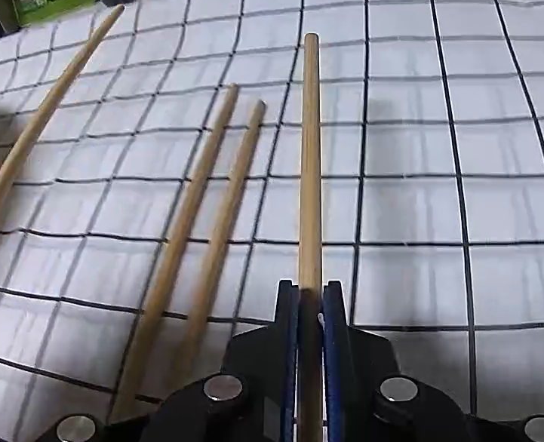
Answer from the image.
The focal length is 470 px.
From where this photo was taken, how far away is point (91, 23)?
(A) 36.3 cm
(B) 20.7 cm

(A) 36.3 cm

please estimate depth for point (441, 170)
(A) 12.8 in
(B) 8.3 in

(B) 8.3 in

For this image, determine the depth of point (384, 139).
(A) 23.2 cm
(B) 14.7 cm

(A) 23.2 cm

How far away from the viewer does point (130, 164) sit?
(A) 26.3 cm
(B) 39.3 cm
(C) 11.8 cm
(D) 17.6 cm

(A) 26.3 cm

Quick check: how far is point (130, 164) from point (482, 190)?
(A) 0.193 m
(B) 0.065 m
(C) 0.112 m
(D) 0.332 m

(A) 0.193 m

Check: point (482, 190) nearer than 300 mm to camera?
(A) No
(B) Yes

(B) Yes

